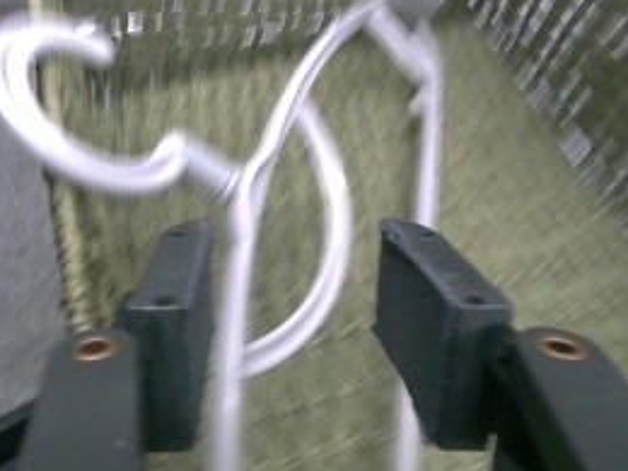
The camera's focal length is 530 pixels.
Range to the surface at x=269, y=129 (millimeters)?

283

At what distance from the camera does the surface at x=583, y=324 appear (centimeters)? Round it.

26

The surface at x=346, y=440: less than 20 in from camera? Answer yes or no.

yes

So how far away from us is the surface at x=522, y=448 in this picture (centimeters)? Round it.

7

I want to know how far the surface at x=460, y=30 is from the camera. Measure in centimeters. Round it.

34

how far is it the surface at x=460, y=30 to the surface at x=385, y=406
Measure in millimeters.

239

